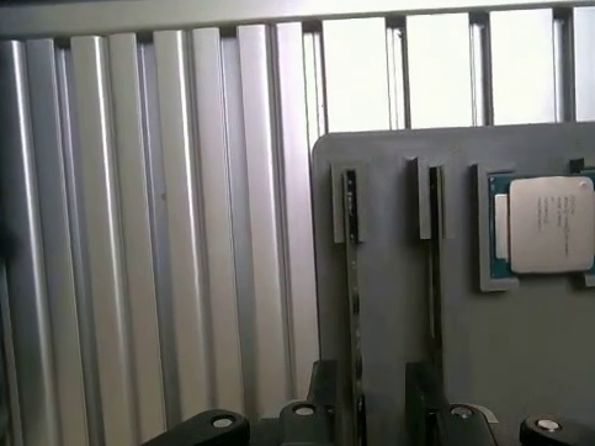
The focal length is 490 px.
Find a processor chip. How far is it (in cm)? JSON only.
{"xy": [551, 210], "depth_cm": 21.2}
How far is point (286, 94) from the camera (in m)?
0.232
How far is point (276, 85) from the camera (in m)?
0.232
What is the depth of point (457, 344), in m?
0.230
